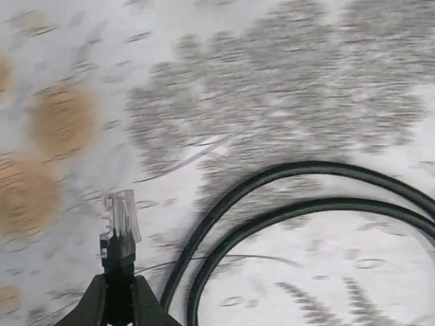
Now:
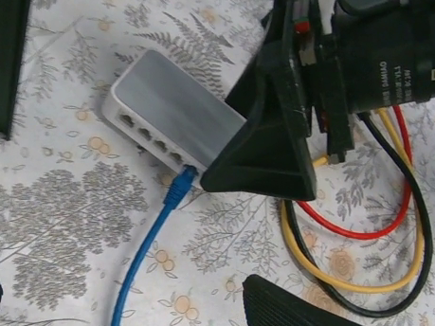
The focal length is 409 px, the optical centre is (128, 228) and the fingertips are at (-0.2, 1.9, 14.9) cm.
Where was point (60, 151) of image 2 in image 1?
out of view
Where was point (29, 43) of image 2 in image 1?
out of view
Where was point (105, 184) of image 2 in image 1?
[385, 28]
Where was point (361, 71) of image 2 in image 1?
out of view
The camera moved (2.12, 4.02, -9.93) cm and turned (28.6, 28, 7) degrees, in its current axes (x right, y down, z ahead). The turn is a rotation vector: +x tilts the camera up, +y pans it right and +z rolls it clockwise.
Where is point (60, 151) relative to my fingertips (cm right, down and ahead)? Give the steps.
In image 1: out of view, so can't triangulate
Estimated depth ≈ 29.0 cm
Right of the camera = (x - centre x) × depth / focal length = (60 - 128) × 29.0 / 409 = -4.8 cm
Down from the camera = (y - centre y) × depth / focal length = (151 - 228) × 29.0 / 409 = -5.5 cm
Offset = (right, down, depth) - fingertips = (-4.8, -5.5, 29.0) - (-0.2, 1.9, 14.9) = (-4.6, -7.4, 14.1) cm
Between the fingers? no
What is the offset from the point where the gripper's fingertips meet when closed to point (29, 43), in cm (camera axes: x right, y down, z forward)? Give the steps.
In image 1: out of view, so can't triangulate
Estimated depth ≈ 30.6 cm
Right of the camera ≈ -7.5 cm
Down from the camera ≈ -14.0 cm
Offset = (right, down, depth) - fingertips = (-7.5, -14.0, 30.6) - (-0.2, 1.9, 14.9) = (-7.3, -15.9, 15.7) cm
Between the fingers? no
